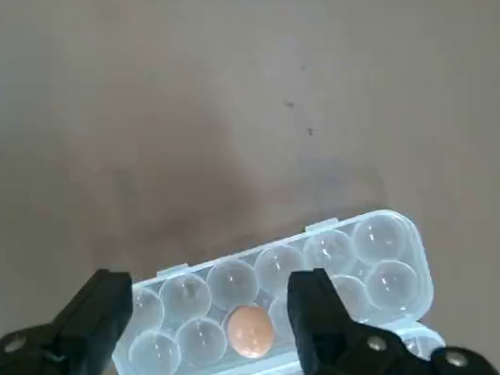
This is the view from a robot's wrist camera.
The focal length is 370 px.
- width of the egg at 250,333: 4 centimeters
- the egg at 250,333 depth (from camera): 33 centimeters
